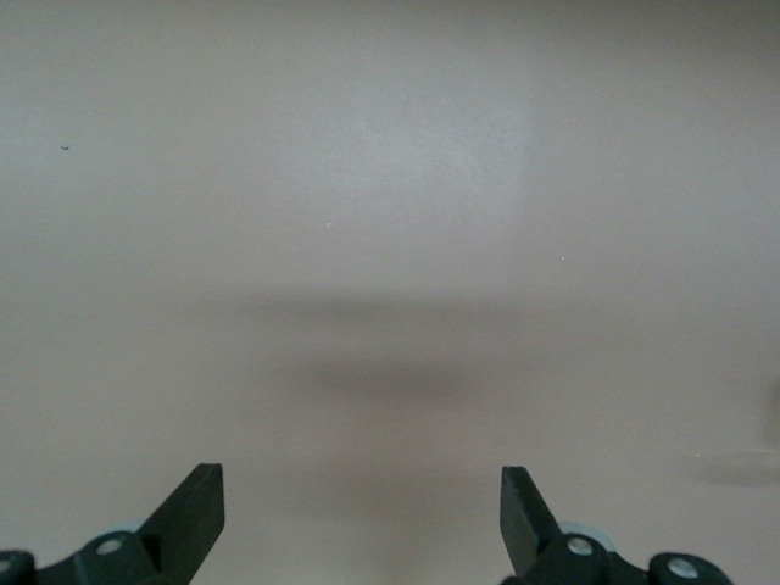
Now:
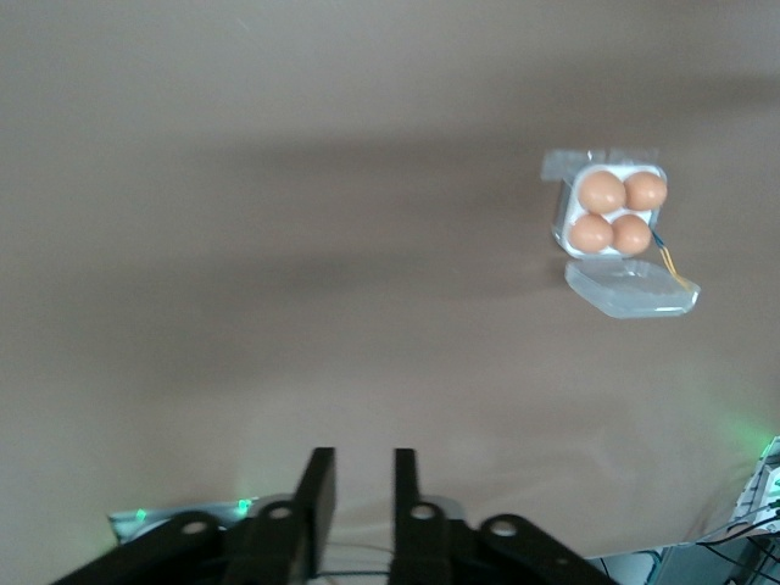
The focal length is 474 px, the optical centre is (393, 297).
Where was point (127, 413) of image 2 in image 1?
[386, 553]
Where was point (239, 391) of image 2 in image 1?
[487, 547]
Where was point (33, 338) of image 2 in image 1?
[341, 472]
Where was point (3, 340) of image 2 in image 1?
[319, 471]
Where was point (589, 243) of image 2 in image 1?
out of view
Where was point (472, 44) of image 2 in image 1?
[733, 280]
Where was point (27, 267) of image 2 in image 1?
[360, 414]
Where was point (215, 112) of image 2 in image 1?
[532, 314]
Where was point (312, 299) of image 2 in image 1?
[572, 468]
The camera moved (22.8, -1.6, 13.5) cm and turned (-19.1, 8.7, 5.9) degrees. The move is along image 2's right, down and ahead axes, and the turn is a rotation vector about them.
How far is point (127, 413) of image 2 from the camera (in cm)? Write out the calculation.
Same point in image 1: (386, 553)
Lens distortion: small
Without the rotation = (386, 553) rotated by (19.1, -8.7, -5.9) degrees = (334, 379)
Disparity in x = 334 - 127 = 207 px
Pixels from centre = 334 - 393 = -59 px
Depth = (focal length * move right - pixels from centre * move ahead) / disparity = (474 * 22.8 - (-59) * 13.5) / 207 = (10807.2 - (-796.5)) / 207 = 11603.7 / 207 = 56.1 cm
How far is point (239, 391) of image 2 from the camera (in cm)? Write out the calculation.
Same point in image 1: (487, 547)
Lens distortion: small
Without the rotation = (487, 547) rotated by (19.1, -8.7, -5.9) degrees = (422, 361)
Disparity in x = 422 - 239 = 183 px
Pixels from centre = 422 - 393 = 29 px
Depth = (focal length * move right - pixels from centre * move ahead) / disparity = (474 * 22.8 - 29 * 13.5) / 183 = (10807.2 - 391.5) / 183 = 10415.7 / 183 = 56.9 cm
